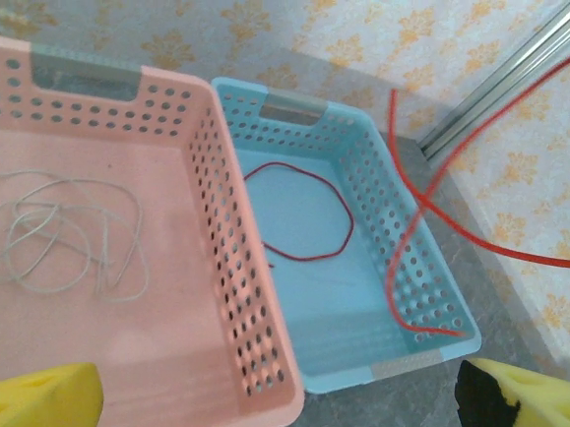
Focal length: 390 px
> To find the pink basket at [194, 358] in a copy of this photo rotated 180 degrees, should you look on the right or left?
Right.
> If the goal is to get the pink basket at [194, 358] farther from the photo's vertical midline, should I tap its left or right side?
Right.
